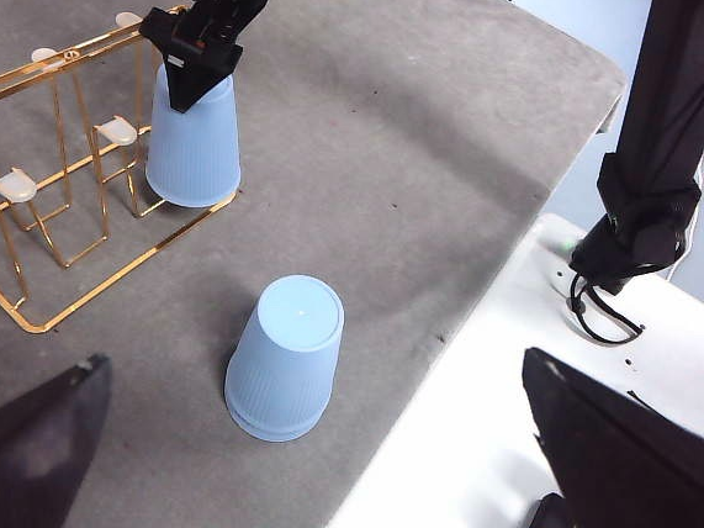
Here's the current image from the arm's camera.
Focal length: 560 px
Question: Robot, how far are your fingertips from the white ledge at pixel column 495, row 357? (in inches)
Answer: 17.1 in

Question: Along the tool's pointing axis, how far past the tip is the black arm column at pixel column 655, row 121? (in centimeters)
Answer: 33.9 cm

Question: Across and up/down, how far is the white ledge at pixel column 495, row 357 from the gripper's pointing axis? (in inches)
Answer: right by 6.4 in, down by 8.6 in

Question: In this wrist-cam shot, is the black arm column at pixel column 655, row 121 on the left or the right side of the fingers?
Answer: right

